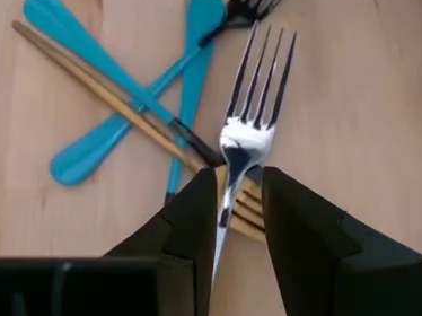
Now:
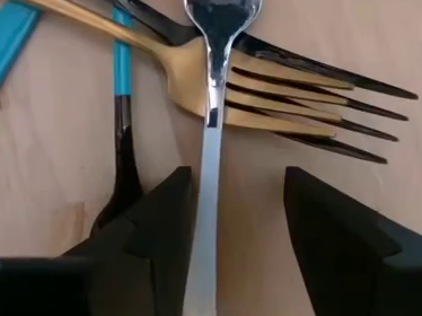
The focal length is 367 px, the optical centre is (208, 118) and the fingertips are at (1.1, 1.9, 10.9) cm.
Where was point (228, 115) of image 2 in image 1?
[235, 221]
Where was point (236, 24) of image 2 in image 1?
[250, 159]
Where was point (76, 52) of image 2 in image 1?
[147, 156]
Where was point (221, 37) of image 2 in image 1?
[239, 167]
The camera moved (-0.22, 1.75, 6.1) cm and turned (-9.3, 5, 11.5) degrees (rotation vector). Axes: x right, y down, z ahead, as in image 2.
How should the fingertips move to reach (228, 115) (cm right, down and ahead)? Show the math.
In image 1: (235, 221)
Lens distortion: small
Corrected for the turn = (235, 221) rotated by (9.3, -5, -11.5) degrees = (216, 155)
Parallax in y = 155 - 115 = 40 px
Pixels from centre = 155 - 118 = 37 px
Depth = (focal length * move down - pixels from centre * move ahead) / parallax = (367 * 1.75 - 37 * 6.1) / 40 = (642.25 - 225.7) / 40 = 416.55 / 40 = 10.4 cm
Right of the camera = (x - centre x) * depth / focal length = (228 - 208) * 10.4 / 367 = 0.6 cm
Down from the camera = (y - centre y) * depth / focal length = (115 - 118) * 10.4 / 367 = -0.1 cm
From the fingertips = (right, down, depth) - fingertips = (0.6, -0.1, 10.4) - (1.1, 1.9, 10.9) = (-0.5, -2.0, -0.5) cm
Between the fingers? no
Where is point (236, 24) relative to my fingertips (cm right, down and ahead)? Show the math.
In image 1: (250, 159)
Lens distortion: small
Corrected for the turn = (250, 159) rotated by (9.3, -5, -11.5) degrees = (219, 94)
Parallax in y = 94 - 24 = 70 px
Pixels from centre = 94 - 118 = -24 px
Depth = (focal length * move down - pixels from centre * move ahead) / parallax = (367 * 1.75 - (-24) * 6.1) / 70 = (642.25 - (-146.4)) / 70 = 788.65 / 70 = 11.3 cm
Right of the camera = (x - centre x) * depth / focal length = (236 - 208) * 11.3 / 367 = 0.9 cm
Down from the camera = (y - centre y) * depth / focal length = (24 - 118) * 11.3 / 367 = -2.9 cm
From the fingertips = (right, down, depth) - fingertips = (0.9, -2.9, 11.3) - (1.1, 1.9, 10.9) = (-0.2, -4.8, 0.4) cm
Between the fingers? no
